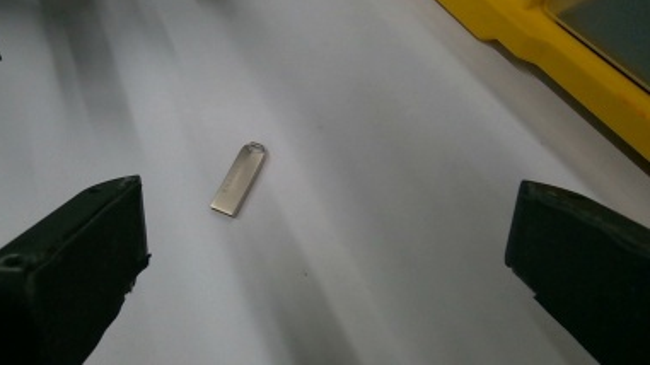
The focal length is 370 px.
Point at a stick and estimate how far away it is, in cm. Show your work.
Location: (237, 179)
Edge pixels: (221, 212), (259, 143)
Apparent size = sqrt((259 - 221)^2 + (212 - 143)^2) = 79 px
Physical size ≈ 4.0 cm
Depth = focal length * physical size / apparent size = 370 * 4.0 / 79 = 18.7 cm
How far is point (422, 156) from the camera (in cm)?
17.8
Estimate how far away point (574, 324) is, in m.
0.072
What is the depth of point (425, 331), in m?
0.141
